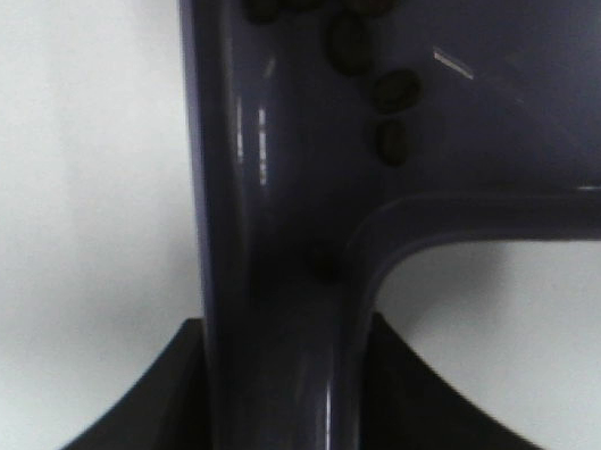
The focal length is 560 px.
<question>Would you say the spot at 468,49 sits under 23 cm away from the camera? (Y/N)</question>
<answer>Y</answer>
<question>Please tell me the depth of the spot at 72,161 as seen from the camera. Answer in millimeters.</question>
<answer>~119 mm</answer>
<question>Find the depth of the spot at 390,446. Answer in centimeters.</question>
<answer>~9.6 cm</answer>
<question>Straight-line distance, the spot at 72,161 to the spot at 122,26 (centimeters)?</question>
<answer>~3.1 cm</answer>
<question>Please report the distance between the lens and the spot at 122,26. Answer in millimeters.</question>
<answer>~110 mm</answer>
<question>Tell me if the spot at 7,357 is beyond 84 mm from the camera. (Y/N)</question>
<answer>Y</answer>
